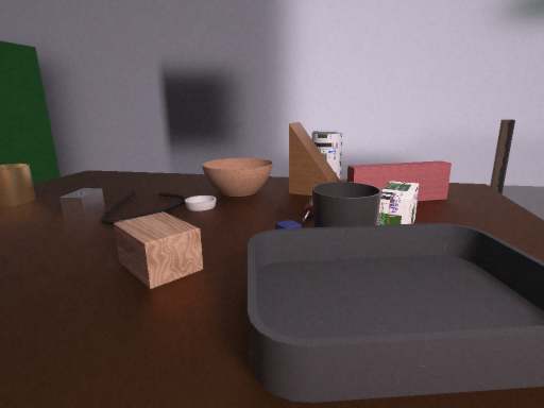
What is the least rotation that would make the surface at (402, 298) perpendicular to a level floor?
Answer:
90 deg
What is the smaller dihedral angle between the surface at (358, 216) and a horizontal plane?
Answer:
87 deg
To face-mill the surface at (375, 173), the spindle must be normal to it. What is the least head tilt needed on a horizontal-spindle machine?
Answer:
0 deg
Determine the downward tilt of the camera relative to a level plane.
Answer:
16 deg
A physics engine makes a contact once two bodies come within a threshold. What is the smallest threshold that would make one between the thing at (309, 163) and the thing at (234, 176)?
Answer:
3.5 centimetres
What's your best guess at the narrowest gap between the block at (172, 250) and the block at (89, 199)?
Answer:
20.9 centimetres
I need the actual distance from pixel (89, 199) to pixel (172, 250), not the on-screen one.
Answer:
31.0 centimetres
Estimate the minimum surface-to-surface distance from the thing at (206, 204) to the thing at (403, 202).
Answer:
28.6 centimetres
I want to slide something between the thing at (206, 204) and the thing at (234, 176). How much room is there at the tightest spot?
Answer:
3.6 centimetres
